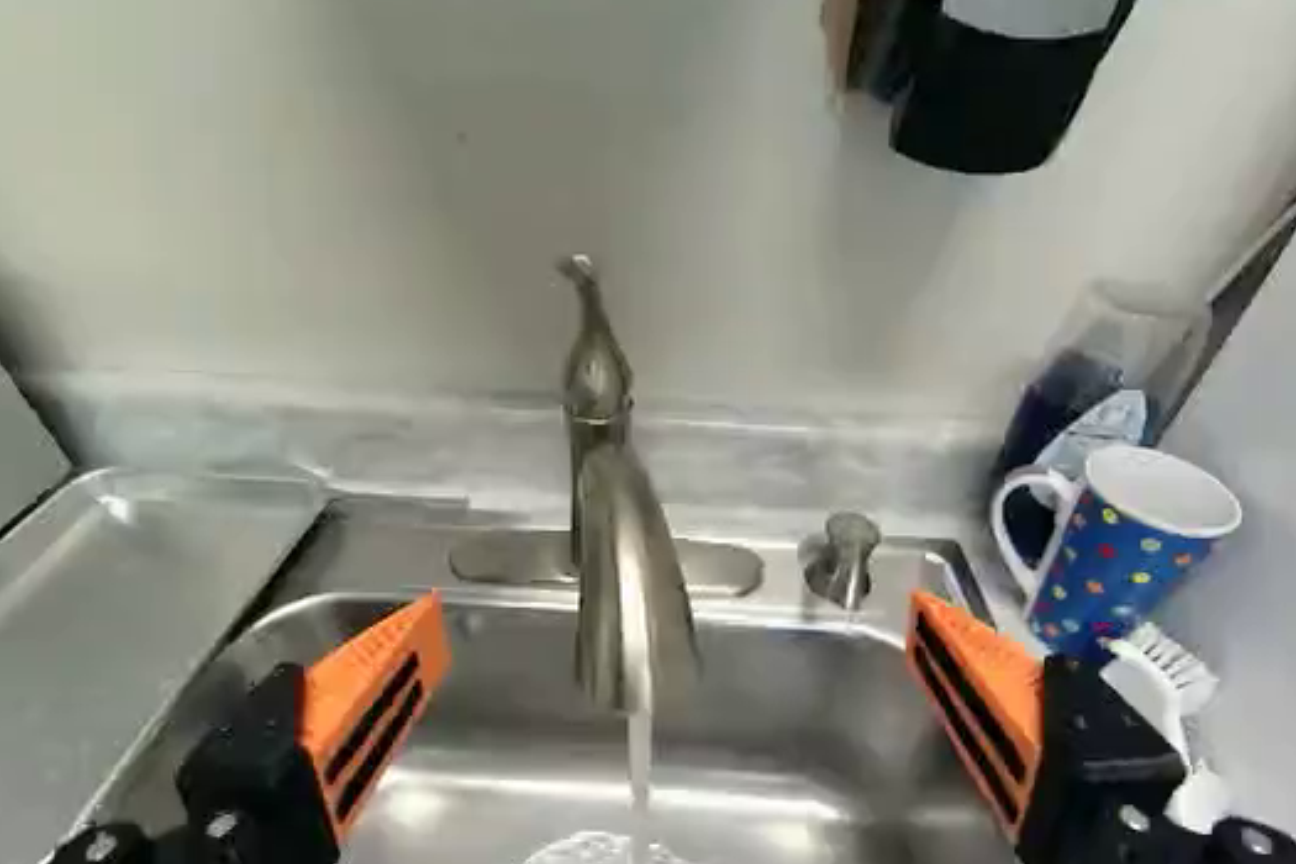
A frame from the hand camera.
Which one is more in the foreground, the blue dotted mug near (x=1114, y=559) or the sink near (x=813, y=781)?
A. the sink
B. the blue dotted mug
B
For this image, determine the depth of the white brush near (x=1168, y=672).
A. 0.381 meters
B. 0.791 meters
A
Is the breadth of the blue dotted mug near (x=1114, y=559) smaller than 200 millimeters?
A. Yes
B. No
A
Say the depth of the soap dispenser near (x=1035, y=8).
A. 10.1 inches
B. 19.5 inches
A
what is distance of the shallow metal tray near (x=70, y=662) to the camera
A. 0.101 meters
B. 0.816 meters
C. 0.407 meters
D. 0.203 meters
C
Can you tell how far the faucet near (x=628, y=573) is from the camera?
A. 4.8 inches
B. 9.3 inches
B
